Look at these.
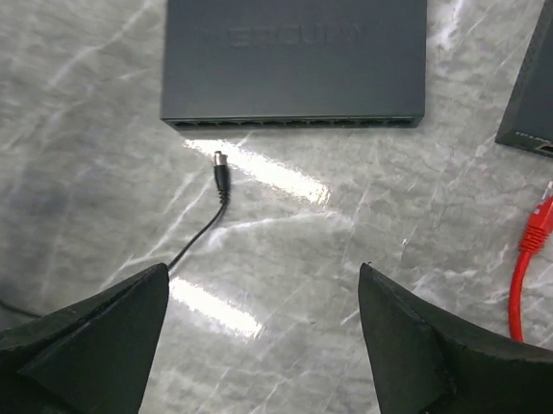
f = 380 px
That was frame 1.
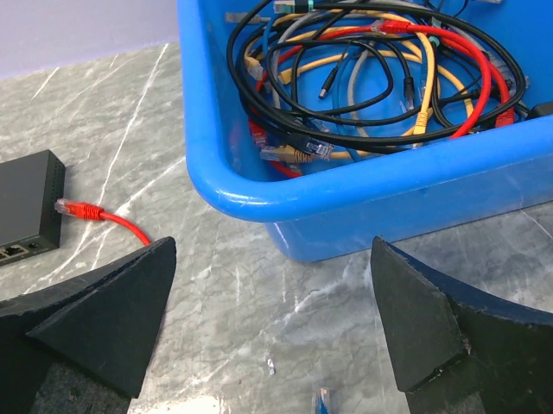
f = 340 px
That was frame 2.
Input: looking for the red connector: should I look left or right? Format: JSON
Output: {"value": "left"}
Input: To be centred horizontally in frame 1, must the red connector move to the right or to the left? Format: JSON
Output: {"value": "left"}
